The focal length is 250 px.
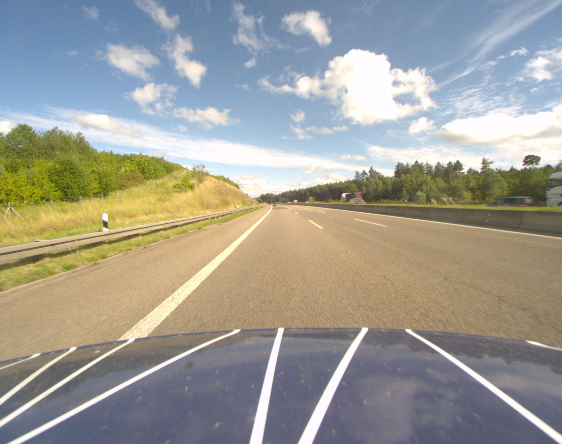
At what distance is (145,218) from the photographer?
52.3 feet

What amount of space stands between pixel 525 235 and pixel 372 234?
5.66m

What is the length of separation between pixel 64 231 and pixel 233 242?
7164 millimetres

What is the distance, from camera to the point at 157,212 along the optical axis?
18.4 m

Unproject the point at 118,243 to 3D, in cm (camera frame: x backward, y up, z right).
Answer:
(-960, -78, -622)

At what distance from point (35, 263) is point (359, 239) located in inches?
394

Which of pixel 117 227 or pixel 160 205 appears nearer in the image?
pixel 117 227

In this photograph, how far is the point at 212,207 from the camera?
107ft

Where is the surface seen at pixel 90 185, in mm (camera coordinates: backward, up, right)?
(-26290, 3982, -20309)

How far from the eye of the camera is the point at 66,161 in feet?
80.4

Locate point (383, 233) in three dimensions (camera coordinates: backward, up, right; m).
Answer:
(-11.64, -0.51, 4.79)

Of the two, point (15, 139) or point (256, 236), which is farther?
point (15, 139)

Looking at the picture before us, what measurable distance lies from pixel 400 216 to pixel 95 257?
70.0 ft

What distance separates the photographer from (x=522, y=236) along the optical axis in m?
9.71

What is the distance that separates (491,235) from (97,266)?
13855 mm

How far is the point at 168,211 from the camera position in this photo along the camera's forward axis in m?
20.3

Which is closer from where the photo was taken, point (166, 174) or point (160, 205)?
point (160, 205)

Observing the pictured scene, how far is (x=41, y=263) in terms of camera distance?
6.20 metres

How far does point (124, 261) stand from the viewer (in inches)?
312

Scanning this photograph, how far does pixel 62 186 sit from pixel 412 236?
30.5m

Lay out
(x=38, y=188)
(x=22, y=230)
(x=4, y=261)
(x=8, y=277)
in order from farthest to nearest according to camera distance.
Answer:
(x=38, y=188) > (x=22, y=230) > (x=8, y=277) > (x=4, y=261)

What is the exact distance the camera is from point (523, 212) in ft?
36.2

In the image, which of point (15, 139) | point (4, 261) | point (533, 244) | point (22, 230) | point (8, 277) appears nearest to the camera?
point (4, 261)
